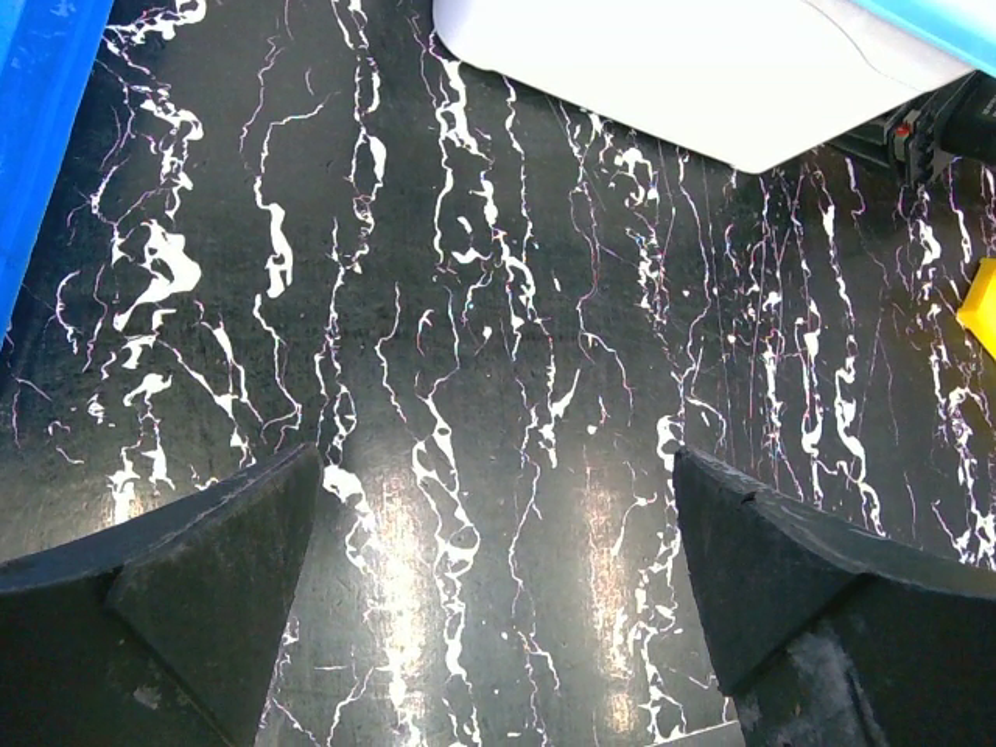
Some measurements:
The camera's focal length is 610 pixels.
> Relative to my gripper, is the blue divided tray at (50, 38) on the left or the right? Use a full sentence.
Relative to the end effector, the blue divided tray at (50, 38) falls on the left.
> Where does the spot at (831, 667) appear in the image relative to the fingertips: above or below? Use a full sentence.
The spot at (831, 667) appears below the fingertips in the image.
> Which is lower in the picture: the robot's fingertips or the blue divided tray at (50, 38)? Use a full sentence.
The robot's fingertips are lower in the picture.
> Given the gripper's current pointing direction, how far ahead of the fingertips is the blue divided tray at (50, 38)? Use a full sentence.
Along where the gripper points, the separation between its tips and the blue divided tray at (50, 38) is 18.8 centimetres.
